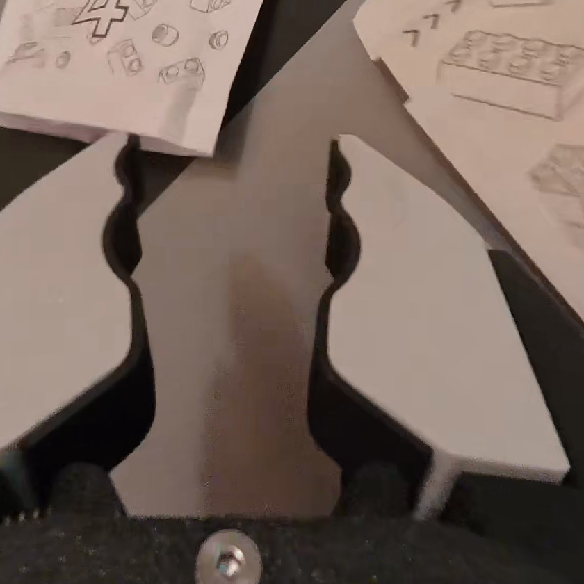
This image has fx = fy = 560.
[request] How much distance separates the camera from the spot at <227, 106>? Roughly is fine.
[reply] About 7 inches from the camera.
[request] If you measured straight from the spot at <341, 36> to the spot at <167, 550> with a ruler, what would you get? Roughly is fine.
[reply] Approximately 6 inches.
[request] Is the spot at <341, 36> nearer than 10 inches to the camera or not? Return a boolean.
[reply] true
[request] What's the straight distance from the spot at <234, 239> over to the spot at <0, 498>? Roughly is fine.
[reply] Best guess: 5 inches.
